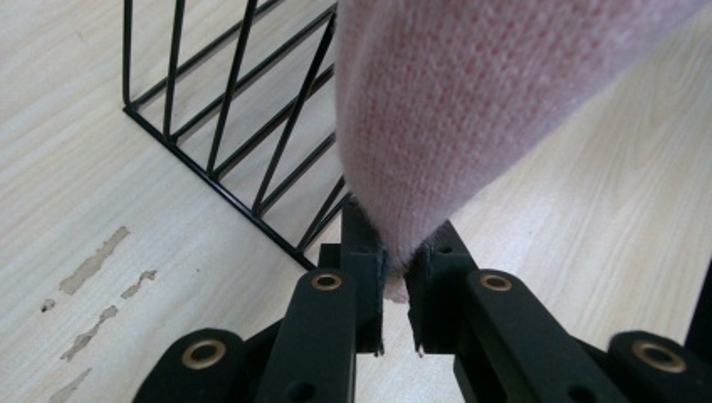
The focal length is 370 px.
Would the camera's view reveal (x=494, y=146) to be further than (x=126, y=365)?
No

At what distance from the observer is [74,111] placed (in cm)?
20.5

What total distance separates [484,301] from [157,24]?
0.260 metres

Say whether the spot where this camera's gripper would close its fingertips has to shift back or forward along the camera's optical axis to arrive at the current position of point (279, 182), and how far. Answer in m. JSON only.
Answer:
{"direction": "forward", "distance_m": 0.095}

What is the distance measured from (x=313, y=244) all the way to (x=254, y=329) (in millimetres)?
53

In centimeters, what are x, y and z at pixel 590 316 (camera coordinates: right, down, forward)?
(13.8, 6.8, 21.3)

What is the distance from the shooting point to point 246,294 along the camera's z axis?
18.7 cm

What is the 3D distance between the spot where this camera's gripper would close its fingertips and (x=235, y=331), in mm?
112

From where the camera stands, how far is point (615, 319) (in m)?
0.215

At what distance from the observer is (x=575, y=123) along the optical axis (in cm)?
25.7

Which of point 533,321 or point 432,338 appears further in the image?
point 432,338

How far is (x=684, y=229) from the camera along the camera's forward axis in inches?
9.56

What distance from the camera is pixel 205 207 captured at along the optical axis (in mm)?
197

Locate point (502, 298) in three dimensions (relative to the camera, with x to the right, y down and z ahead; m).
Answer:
(0.028, 0.018, 0.068)

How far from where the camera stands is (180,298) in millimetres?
181

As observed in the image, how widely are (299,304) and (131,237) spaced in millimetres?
159

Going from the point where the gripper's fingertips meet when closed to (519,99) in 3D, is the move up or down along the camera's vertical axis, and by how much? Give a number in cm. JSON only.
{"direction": "up", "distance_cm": 2.4}

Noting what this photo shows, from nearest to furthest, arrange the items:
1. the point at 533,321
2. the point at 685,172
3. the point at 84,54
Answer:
1. the point at 533,321
2. the point at 84,54
3. the point at 685,172

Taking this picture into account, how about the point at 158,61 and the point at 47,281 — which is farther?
the point at 158,61

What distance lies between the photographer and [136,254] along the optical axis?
0.604 ft

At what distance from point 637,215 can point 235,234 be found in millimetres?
256

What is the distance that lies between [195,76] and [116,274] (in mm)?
124

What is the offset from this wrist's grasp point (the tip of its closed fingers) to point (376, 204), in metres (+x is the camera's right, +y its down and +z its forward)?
(-0.005, -0.007, -0.030)

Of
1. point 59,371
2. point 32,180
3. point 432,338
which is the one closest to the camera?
point 432,338

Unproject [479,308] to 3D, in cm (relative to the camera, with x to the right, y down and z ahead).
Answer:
(2.3, 1.9, 6.7)

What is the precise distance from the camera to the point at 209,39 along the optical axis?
0.769 ft
